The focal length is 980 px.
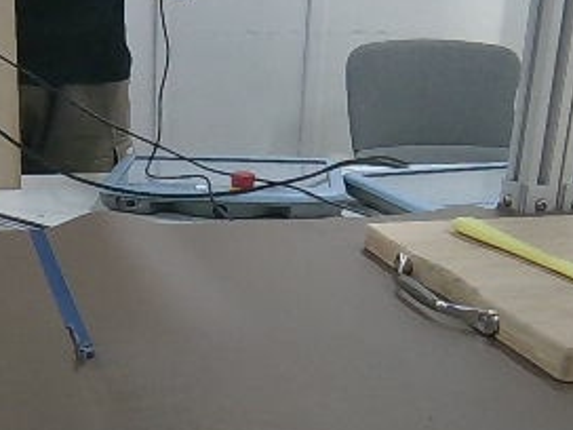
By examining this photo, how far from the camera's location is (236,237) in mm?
688

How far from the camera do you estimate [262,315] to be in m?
0.54

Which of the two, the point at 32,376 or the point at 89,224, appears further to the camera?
the point at 89,224

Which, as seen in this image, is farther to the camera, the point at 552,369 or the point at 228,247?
the point at 228,247

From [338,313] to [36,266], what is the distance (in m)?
0.19

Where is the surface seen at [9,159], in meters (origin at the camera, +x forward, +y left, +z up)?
(1.248, 0.356, 0.073)

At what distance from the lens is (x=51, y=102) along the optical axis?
1601mm

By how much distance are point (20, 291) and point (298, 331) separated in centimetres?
16.4

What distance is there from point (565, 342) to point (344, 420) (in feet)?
0.40

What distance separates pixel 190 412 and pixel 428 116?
207.9 centimetres

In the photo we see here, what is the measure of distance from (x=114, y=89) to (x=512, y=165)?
1.01 metres

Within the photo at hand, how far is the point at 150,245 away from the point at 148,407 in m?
0.25

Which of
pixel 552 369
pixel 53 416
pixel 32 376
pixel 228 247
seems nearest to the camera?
pixel 53 416

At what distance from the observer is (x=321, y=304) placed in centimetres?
55.9

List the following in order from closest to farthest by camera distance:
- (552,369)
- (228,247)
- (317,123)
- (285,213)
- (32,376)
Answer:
(32,376) → (552,369) → (228,247) → (285,213) → (317,123)

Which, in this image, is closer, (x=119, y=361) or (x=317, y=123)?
(x=119, y=361)

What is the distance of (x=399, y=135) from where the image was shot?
2.42 metres

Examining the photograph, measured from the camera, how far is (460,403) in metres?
0.44

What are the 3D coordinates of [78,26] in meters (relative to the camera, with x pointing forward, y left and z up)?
(1.606, 0.337, 0.305)

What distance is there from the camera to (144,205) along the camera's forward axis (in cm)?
116.6

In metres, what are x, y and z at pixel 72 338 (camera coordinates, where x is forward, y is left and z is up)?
(0.485, 0.108, -0.062)

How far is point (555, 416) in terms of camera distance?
43.1 cm

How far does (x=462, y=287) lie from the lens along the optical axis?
55.9 centimetres
